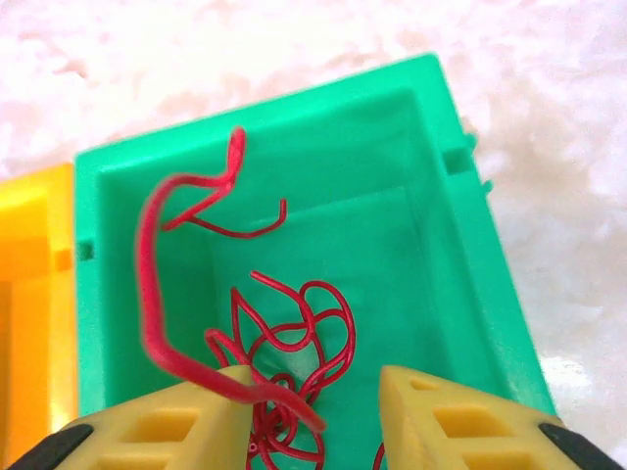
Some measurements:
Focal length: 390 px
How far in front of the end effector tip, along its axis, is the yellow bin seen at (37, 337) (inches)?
3.6 inches.
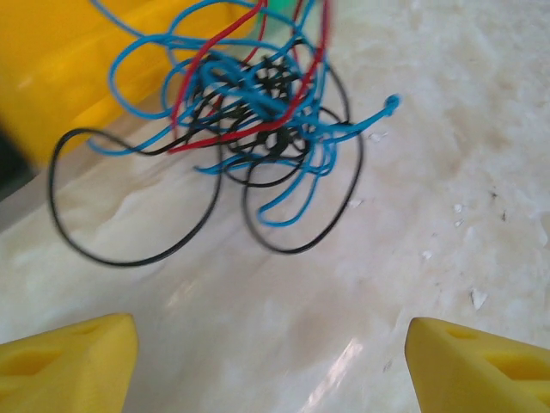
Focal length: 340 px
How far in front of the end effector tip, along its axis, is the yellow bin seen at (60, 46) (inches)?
2.0 inches.
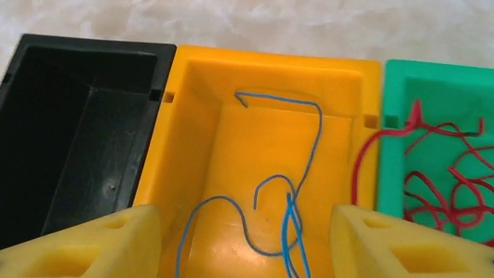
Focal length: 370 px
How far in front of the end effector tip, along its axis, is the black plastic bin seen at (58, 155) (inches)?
6.5 inches.
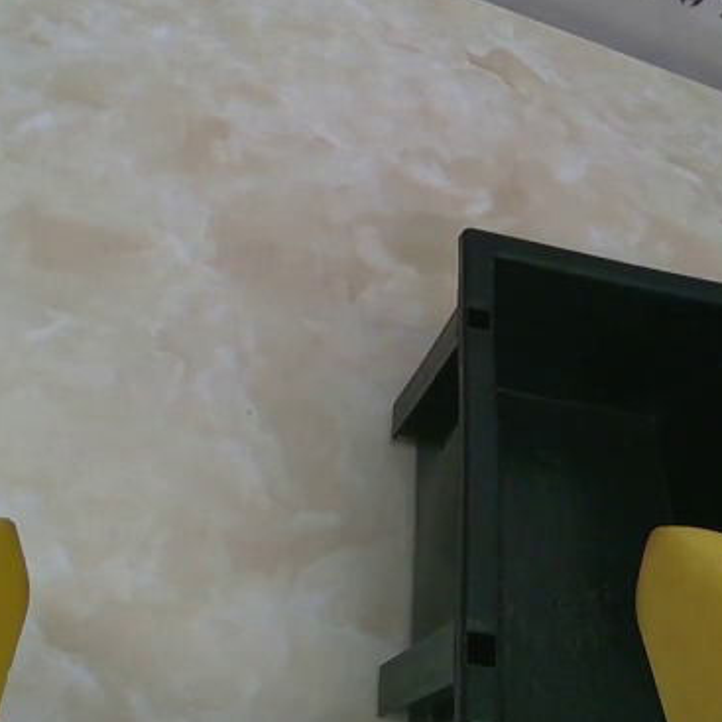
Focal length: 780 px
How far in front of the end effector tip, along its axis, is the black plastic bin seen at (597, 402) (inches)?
7.0 inches.
